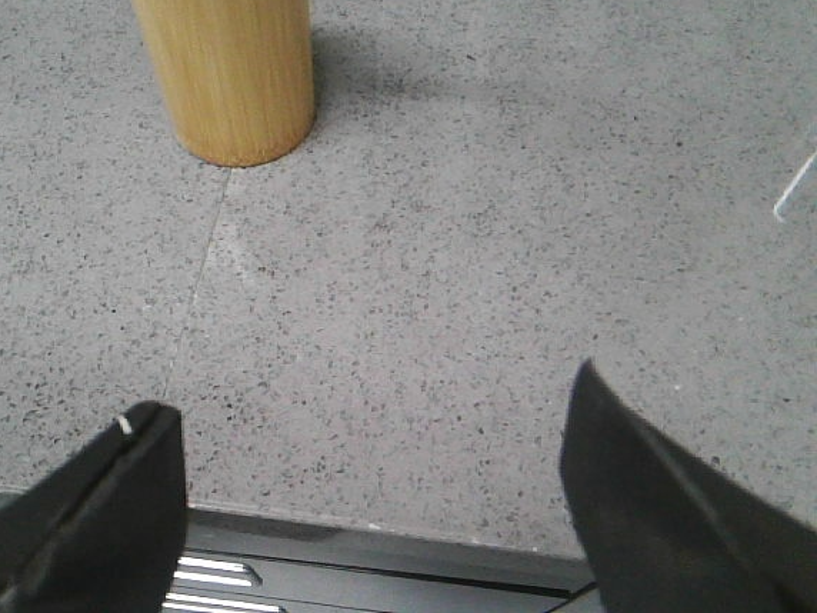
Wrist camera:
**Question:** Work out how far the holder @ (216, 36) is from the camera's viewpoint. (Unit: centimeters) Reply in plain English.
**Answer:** Somewhere near 30.2 centimeters.

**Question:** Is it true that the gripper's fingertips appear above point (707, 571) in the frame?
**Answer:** Yes.

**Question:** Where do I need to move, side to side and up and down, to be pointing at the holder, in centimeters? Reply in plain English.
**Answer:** I'd say 6.4 centimeters left and 5.2 centimeters up.

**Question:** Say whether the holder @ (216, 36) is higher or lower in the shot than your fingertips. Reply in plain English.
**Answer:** The holder @ (216, 36) is higher in the shot.

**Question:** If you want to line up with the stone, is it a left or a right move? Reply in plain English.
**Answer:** That's left.

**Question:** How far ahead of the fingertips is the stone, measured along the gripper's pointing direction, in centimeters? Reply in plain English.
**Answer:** Estimated 21.1 centimeters.

